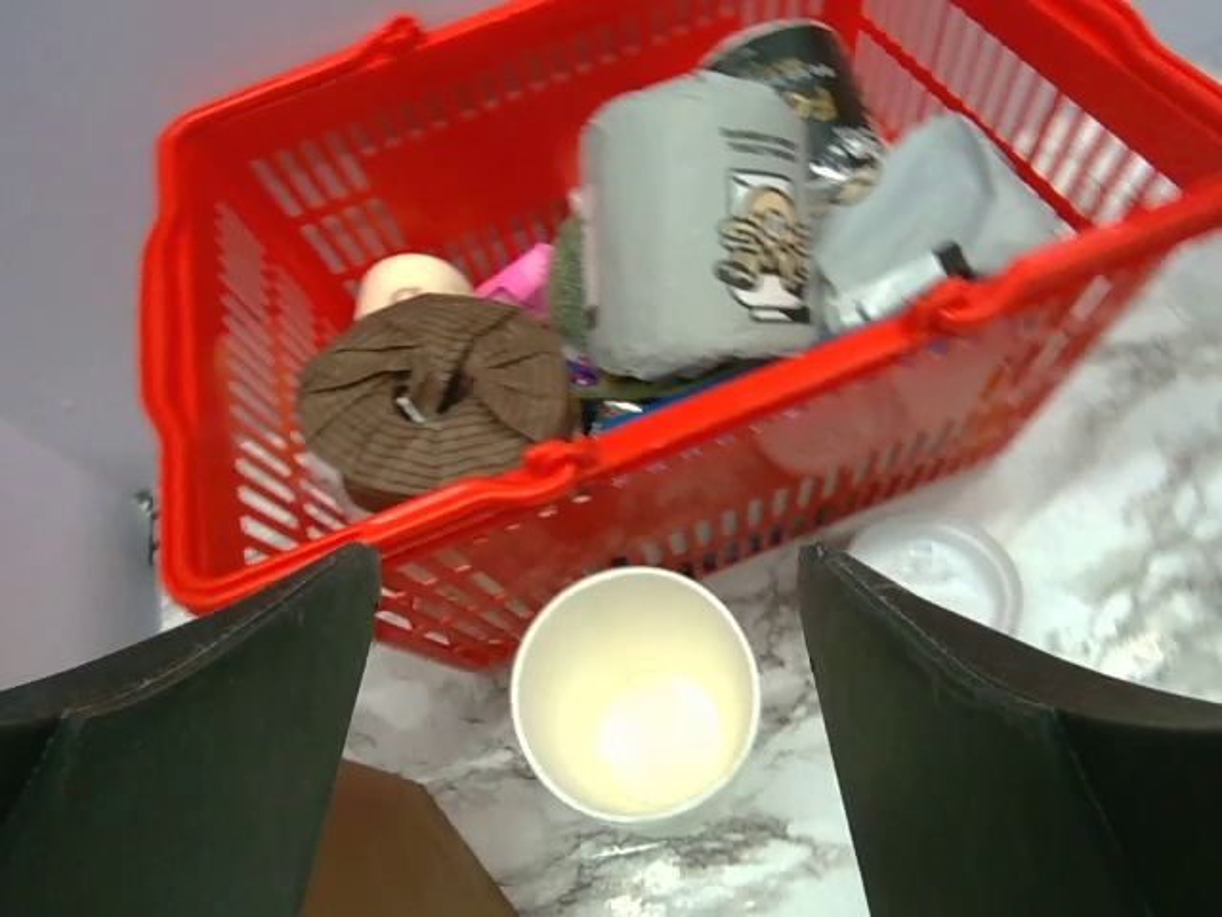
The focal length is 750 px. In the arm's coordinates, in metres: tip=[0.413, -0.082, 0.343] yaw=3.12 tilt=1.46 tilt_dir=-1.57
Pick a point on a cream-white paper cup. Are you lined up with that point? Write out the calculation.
Cream-white paper cup: pixel (634, 692)
Spot straight below the gripper: (695, 788)
Offset right in the picture ≈ -0.027 m
Offset up in the picture ≈ 0.043 m
Picture right, in the arm's axes = (cos(yaw), sin(yaw)) = (cos(3.12), sin(3.12)) = (-1.000, 0.022)
Picture up, in the arm's axes = (-sin(yaw), cos(yaw)) = (-0.022, -1.000)
Move = offset right × picture right + offset up × picture up = -0.027 × (-1.000, 0.022) + 0.043 × (-0.022, -1.000) = (0.026, -0.044) m
New position = tip + move = (0.413, -0.082) + (0.026, -0.044) = (0.439, -0.126) m
Length of the move = √(0.026² + (-0.044)²) = 0.051 m
Lined up (within 0.02 m)? 0.051 ≥ 0.02, so no
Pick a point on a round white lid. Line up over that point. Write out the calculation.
Round white lid: pixel (948, 562)
Spot straight below the gripper: (695, 788)
Offset right in the picture ≈ 0.146 m
Offset up in the picture ≈ 0.121 m
Picture right, in the arm's axes = (cos(yaw), sin(yaw)) = (cos(3.12), sin(3.12)) = (-1.000, 0.022)
Picture up, in the arm's axes = (-sin(yaw), cos(yaw)) = (-0.022, -1.000)
Move = offset right × picture right + offset up × picture up = 0.146 × (-1.000, 0.022) + 0.121 × (-0.022, -1.000) = (-0.149, -0.118) m
New position = tip + move = (0.413, -0.082) + (-0.149, -0.118) = (0.264, -0.200) m
Length of the move = √((-0.149)² + (-0.118)²) = 0.190 m
Lined up to begin with (within 0.02 m)? 0.190 ≥ 0.02, so no
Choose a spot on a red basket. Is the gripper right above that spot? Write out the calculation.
Red basket: pixel (413, 142)
Spot straight below the gripper: (695, 788)
Offset right in the picture ≈ -0.146 m
Offset up in the picture ≈ 0.358 m
Picture right, in the arm's axes = (cos(yaw), sin(yaw)) = (cos(3.12), sin(3.12)) = (-1.000, 0.022)
Picture up, in the arm's axes = (-sin(yaw), cos(yaw)) = (-0.022, -1.000)
Move = offset right × picture right + offset up × picture up = -0.146 × (-1.000, 0.022) + 0.358 × (-0.022, -1.000) = (0.138, -0.361) m
New position = tip + move = (0.413, -0.082) + (0.138, -0.361) = (0.551, -0.443) m
Length of the move = √(0.138² + (-0.361)²) = 0.386 m
Lined up (within 0.02 m)? 0.386 ≥ 0.02, so no
